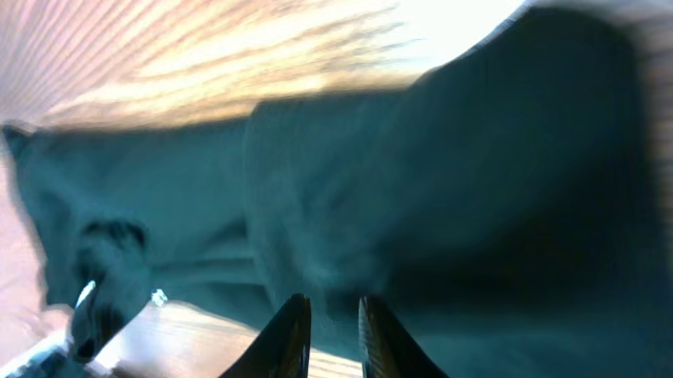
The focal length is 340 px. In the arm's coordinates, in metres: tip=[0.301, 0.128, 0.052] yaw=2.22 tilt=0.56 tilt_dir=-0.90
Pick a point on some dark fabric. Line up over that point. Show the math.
Dark fabric: pixel (447, 195)
Spot straight below the gripper: (405, 226)
Offset right in the picture ≈ 0.014 m
Offset up in the picture ≈ 0.017 m
Picture right, in the arm's axes = (cos(yaw), sin(yaw)) = (cos(2.22), sin(2.22)) = (-0.605, 0.797)
Picture up, in the arm's axes = (-sin(yaw), cos(yaw)) = (-0.797, -0.605)
Move = offset right · picture right + offset up · picture up = 0.014 · (-0.605, 0.797) + 0.017 · (-0.797, -0.605) = (-0.022, 0.001) m
New position = tip + move = (0.301, 0.128) + (-0.022, 0.001) = (0.279, 0.129) m
Length of the move = √((-0.022)² + 0.001²) = 0.022 m
Lined up already (within 0.02 m)? 0.022 ≥ 0.02, so no
